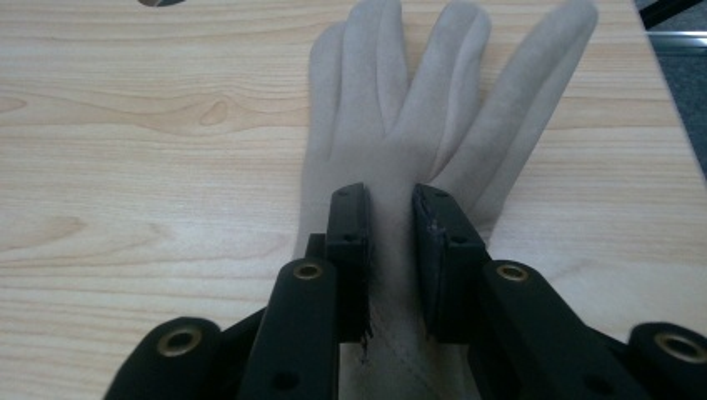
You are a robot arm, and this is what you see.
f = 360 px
Question: Is point (x=239, y=360) further away from the camera than point (x=616, y=207)? Answer yes or no.
Answer: No

Question: From the camera, how far is point (x=617, y=294)?
Answer: 4.3 inches

Question: Depth to point (x=406, y=164), please.
Answer: 4.4 inches

